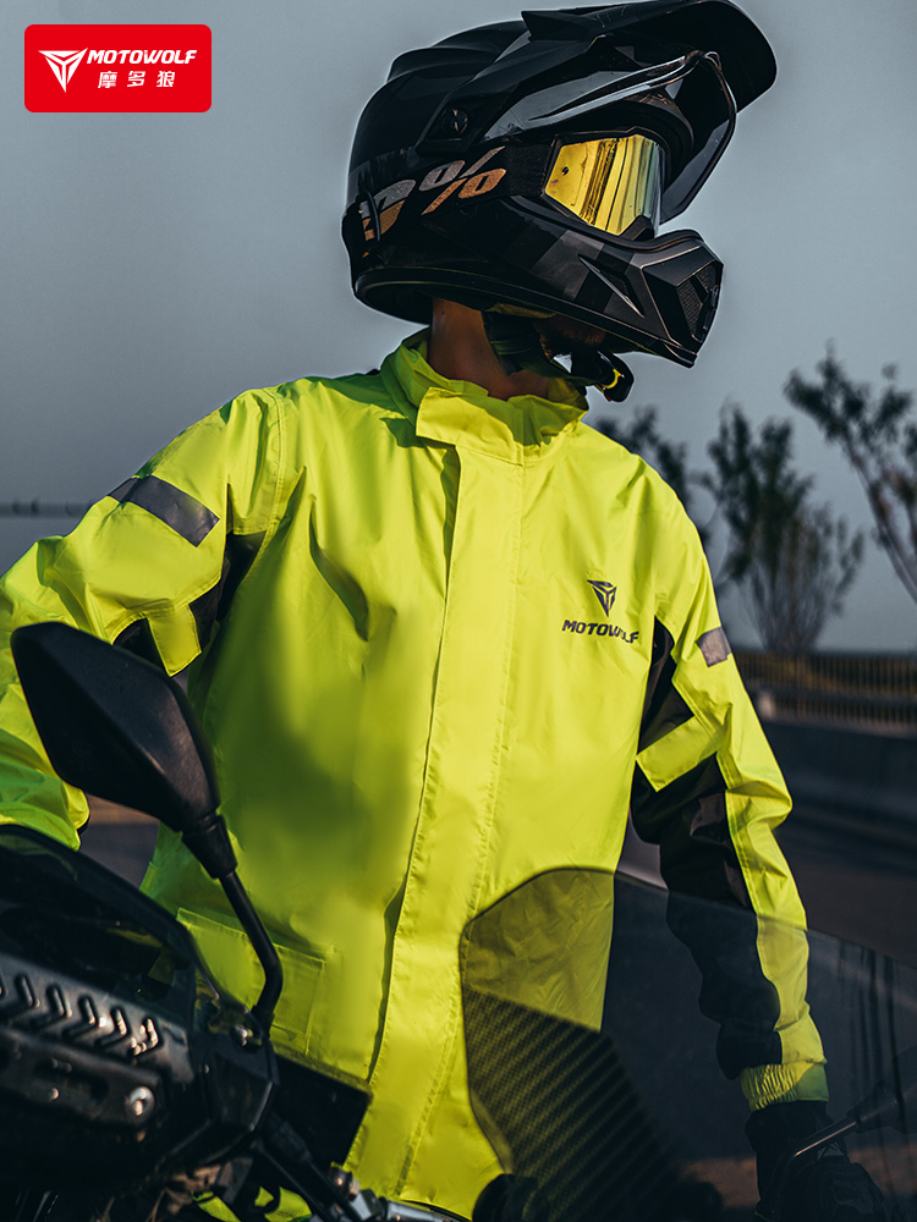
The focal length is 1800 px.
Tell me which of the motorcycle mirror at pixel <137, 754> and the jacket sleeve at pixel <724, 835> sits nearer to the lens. the motorcycle mirror
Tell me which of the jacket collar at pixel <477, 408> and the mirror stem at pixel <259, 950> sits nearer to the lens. the mirror stem
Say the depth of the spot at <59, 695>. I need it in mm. 1094 mm
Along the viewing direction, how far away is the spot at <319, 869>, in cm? 141.1 cm
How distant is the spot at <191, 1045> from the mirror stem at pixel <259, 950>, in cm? 9.1 cm
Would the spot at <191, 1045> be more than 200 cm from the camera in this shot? nope
